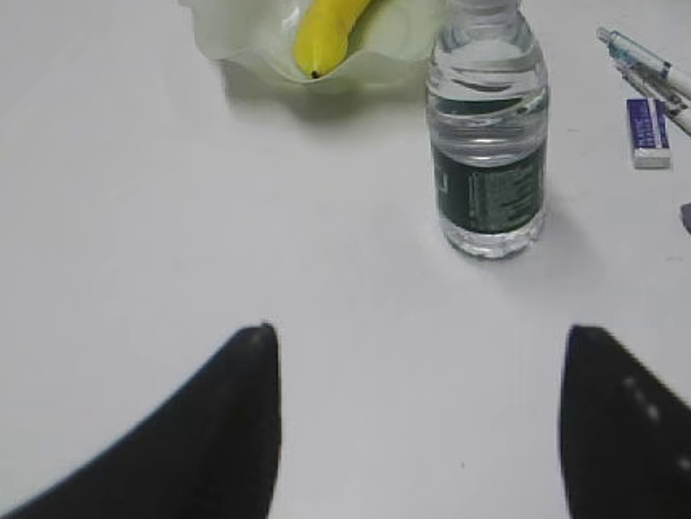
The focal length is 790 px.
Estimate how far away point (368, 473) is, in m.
0.36
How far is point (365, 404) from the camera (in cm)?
38.0
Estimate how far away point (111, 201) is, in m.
0.48
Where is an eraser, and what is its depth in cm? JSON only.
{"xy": [648, 134], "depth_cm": 46.9}
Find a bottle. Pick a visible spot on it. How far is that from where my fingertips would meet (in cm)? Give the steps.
Where the fingertips would meet: pixel (418, 400), depth ≈ 12.0 cm
Bottle: pixel (487, 102), depth ≈ 34.8 cm
Forward = object depth - fingertip depth = 34.8 - 12.0 = 22.8 cm
Right of the fingertips ≈ 3.6 cm
Down from the fingertips ≈ -6.4 cm
Total distance = √(forward² + right² + down²) = √(22.8² + 3.6² + (-6.4)²) = 24.0 cm
